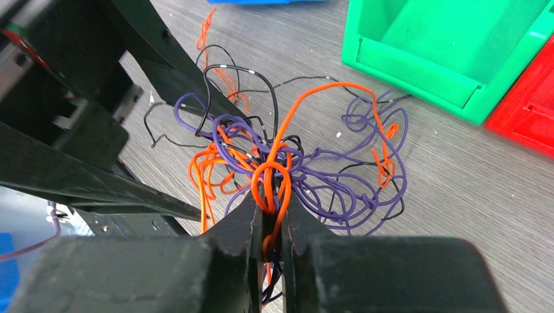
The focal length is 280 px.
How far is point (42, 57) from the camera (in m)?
0.127
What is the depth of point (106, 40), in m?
0.155
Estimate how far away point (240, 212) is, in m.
0.101
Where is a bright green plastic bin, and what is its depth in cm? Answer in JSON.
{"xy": [449, 49], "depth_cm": 23.6}
